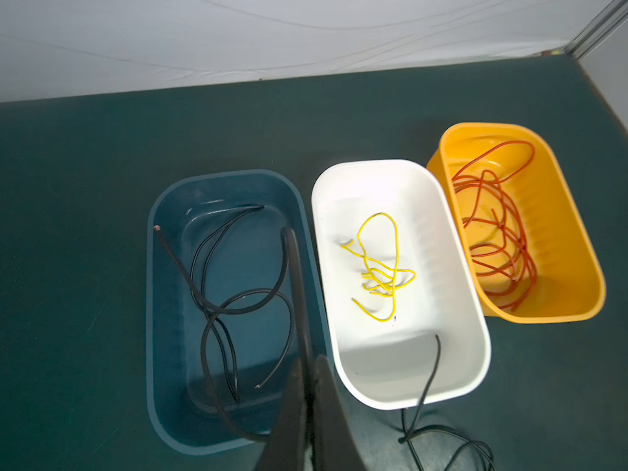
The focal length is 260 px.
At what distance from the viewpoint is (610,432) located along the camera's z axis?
33.0 centimetres

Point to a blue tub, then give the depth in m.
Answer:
(156,285), 0.256 m

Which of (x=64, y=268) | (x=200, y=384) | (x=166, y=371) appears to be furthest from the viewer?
(x=64, y=268)

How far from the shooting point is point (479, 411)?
31.9 cm

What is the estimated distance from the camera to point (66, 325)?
0.951ft

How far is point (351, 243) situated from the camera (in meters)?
0.356

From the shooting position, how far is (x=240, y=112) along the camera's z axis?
16.03 inches

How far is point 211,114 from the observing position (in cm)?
40.0

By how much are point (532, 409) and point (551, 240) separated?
0.200m

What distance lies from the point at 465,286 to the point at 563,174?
320mm

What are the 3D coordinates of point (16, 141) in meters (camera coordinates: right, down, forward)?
(-0.413, -0.122, 0.347)

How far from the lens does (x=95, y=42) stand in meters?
0.332

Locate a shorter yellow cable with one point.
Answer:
(382,278)

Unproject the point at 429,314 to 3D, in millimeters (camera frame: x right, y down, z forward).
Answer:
(145, 92, 341)

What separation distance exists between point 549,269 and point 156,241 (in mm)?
491

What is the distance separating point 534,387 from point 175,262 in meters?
0.451

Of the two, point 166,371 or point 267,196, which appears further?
point 267,196

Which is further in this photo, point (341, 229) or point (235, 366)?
point (341, 229)

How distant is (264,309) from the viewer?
31.8 centimetres
